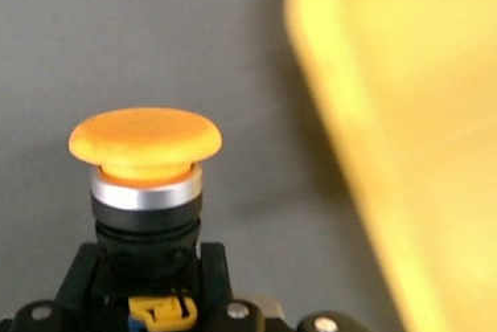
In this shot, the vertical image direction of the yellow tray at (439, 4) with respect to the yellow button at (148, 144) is up.
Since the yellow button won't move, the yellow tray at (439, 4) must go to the left in the image to meet it.
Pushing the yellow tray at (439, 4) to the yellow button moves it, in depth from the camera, closer
